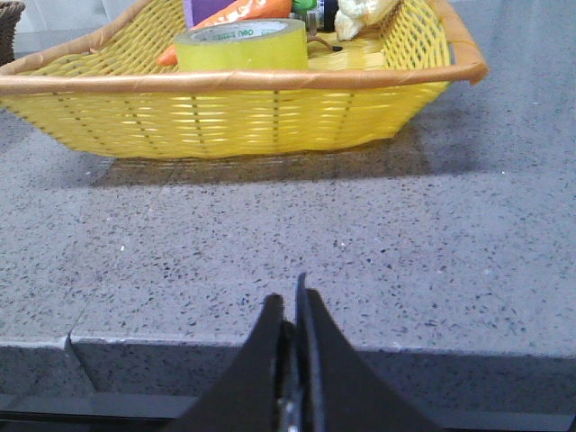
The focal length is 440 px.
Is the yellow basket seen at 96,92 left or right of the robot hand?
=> left
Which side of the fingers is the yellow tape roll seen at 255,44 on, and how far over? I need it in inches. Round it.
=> left 1
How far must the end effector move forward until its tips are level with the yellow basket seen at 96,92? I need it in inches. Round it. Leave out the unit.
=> 6
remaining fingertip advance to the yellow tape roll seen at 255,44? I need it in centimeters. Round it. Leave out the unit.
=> 25
